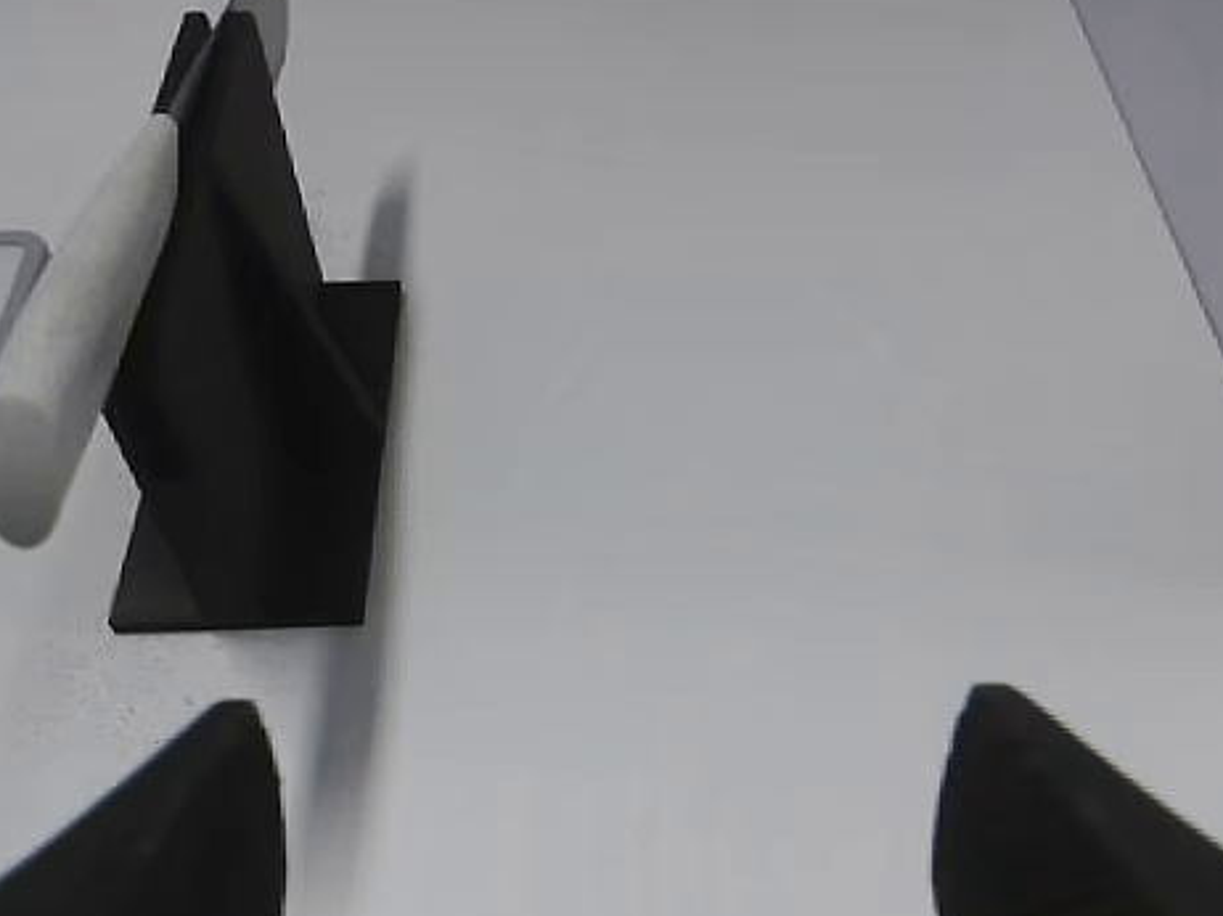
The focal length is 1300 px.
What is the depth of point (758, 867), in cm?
35.4
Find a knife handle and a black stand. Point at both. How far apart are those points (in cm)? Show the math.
Knife handle: at (51, 382), depth ≈ 26.5 cm
Black stand: at (258, 374), depth ≈ 39.1 cm
Offset in the image plane ≈ 1.7 cm
Depth offset = 39.1 - 26.5 = 12.6 cm
Straight-line distance = √(offset in the image plane² + depth offset²) = √(1.7² + 12.6²) = 12.7 cm
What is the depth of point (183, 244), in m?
0.333
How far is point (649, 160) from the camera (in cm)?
53.6
